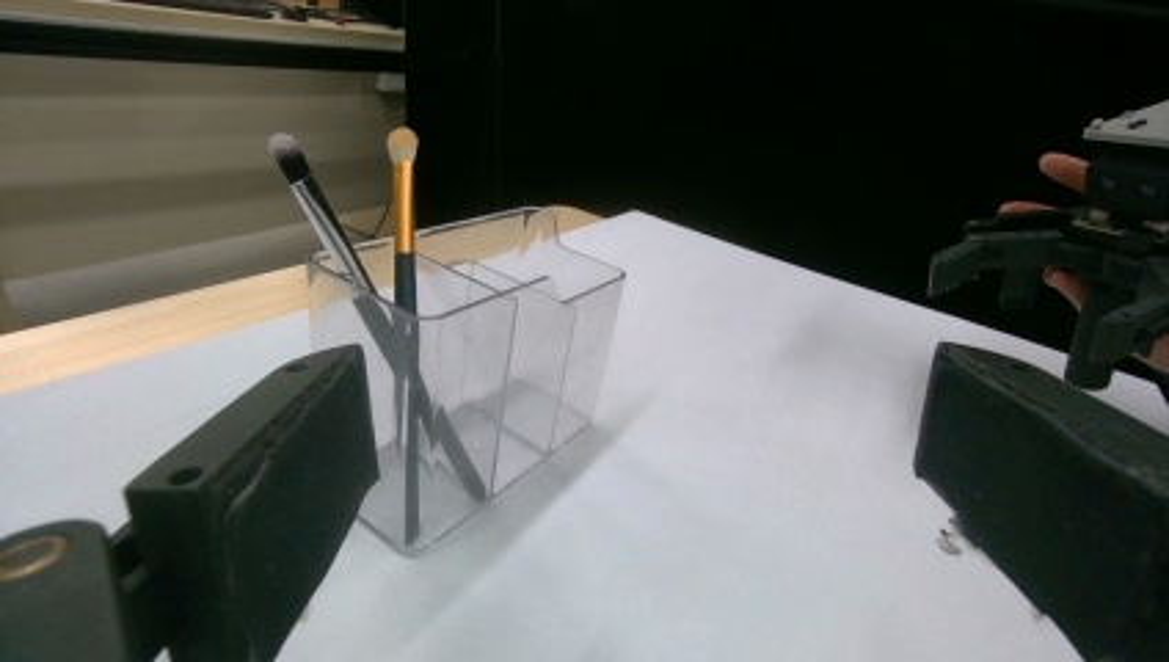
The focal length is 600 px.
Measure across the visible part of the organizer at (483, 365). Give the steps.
True size ≈ 11.4 cm
Edges: (449, 224), (508, 485)
Size in the image = √((508 − 449)² + (485 − 224)²) = 268 px
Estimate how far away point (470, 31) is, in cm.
134.0
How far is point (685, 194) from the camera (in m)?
1.301
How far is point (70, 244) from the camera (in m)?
1.161
